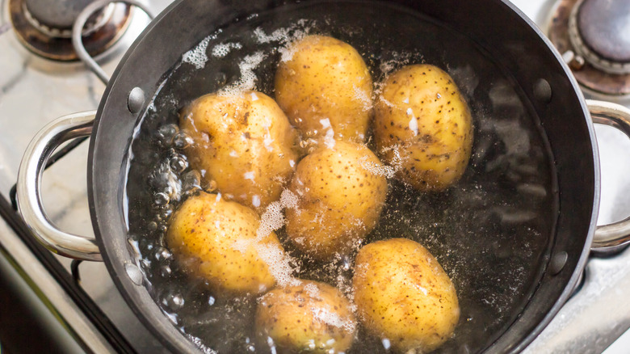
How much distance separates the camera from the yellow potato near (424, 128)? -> 38.2 cm.
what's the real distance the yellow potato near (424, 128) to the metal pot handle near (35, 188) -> 20.8 cm.
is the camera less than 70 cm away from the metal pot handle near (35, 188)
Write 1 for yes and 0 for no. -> 1
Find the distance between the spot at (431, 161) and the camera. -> 38.5 cm.
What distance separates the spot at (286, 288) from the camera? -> 37.1 cm.
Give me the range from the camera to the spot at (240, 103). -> 38.8 cm.
